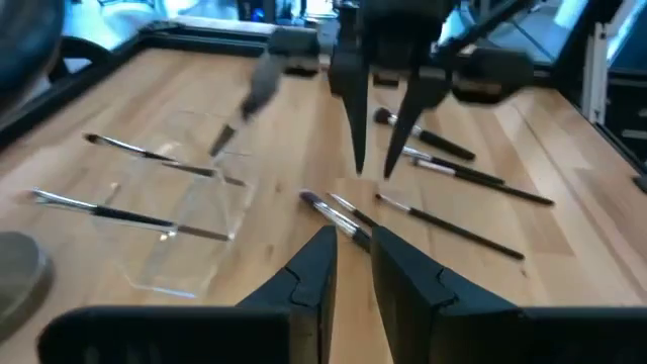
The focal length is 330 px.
How far is it, along the gripper's heading, from the fingertips to the slim makeup brush at (36,196)? I need it in m. Return JSON. -> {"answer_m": 0.181}
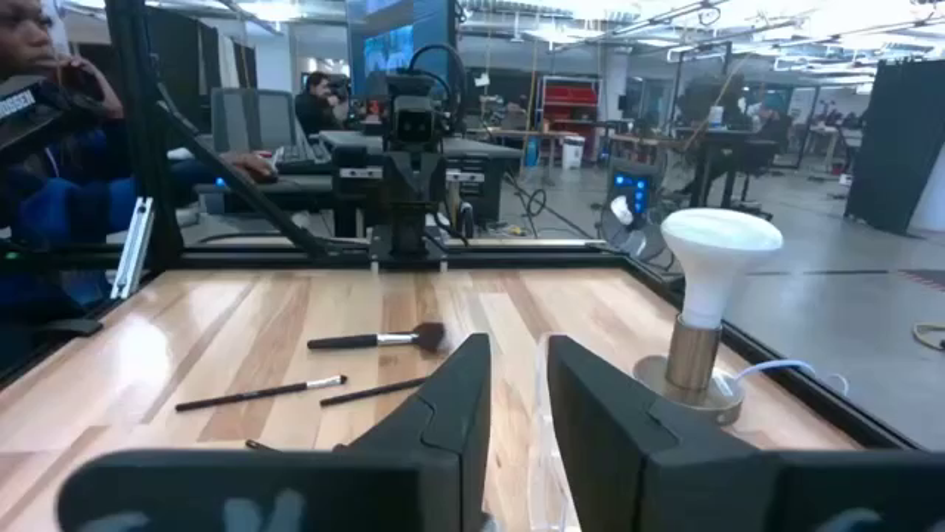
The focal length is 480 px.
How far is it, along the gripper's heading, from the fingertips to the makeup brush at (428,333)? I need it in m. Return JSON. -> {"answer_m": 0.385}
